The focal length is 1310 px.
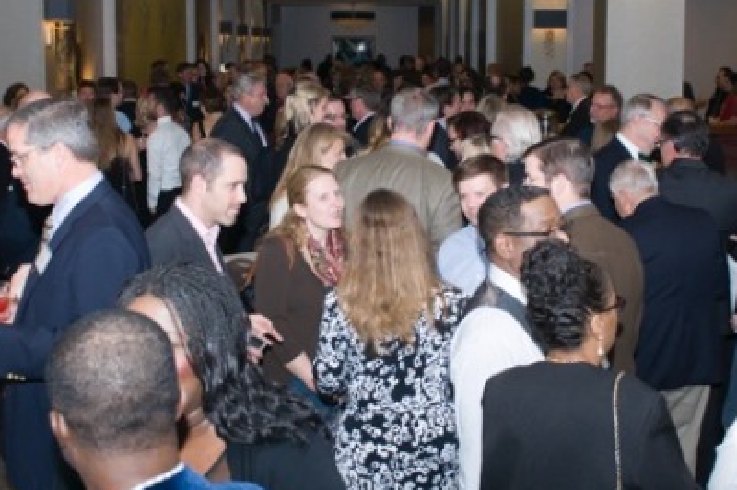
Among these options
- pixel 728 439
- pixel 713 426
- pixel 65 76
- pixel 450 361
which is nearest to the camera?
pixel 728 439

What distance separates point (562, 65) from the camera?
62.4ft

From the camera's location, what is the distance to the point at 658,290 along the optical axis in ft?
16.0

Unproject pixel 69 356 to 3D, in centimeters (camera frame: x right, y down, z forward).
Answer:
(-39, 15, 172)

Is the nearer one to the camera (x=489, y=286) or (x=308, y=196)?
(x=489, y=286)

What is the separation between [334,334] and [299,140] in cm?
219

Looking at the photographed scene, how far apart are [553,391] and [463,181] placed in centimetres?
207

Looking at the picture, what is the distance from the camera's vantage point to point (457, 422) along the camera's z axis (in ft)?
10.9

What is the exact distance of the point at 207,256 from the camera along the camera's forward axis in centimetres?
414

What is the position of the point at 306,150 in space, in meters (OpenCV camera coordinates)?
(-0.26, -0.40, 5.52)

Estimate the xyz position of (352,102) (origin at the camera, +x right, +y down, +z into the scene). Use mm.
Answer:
(-110, -1006, 9192)

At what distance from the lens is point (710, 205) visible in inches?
223

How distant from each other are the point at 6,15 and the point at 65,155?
33.4 feet

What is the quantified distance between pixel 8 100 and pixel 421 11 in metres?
32.0

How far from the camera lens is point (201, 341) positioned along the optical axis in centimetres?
212

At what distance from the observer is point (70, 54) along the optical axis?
14459 mm

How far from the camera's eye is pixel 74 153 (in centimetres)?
359

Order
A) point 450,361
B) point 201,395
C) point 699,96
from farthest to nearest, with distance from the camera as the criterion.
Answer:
1. point 699,96
2. point 450,361
3. point 201,395

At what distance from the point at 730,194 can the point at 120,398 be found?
4.45 m

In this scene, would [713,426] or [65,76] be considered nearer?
[713,426]

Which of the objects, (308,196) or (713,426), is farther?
(713,426)

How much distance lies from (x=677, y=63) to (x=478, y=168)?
320 inches

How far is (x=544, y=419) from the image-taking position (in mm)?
2679
